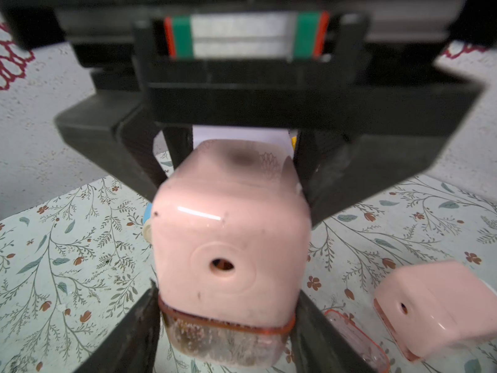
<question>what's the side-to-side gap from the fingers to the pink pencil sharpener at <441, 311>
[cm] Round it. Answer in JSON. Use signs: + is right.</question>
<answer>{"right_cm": 17}</answer>
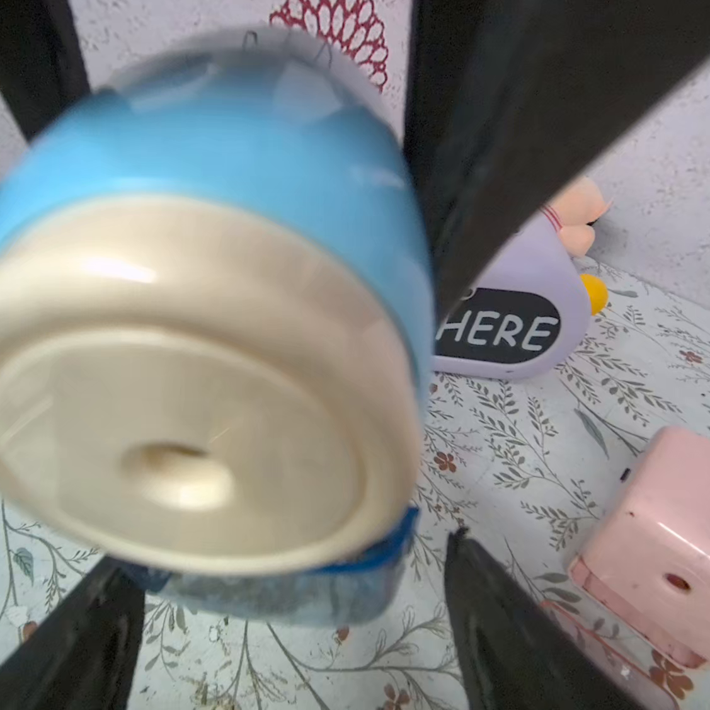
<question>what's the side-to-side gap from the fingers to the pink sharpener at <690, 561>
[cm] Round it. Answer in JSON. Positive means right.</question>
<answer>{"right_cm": 15}</answer>
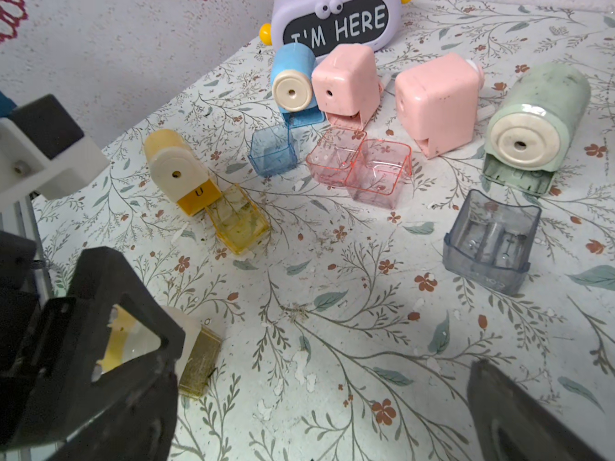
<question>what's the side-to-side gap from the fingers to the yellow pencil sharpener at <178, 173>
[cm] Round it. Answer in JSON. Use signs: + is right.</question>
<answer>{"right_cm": -16}</answer>
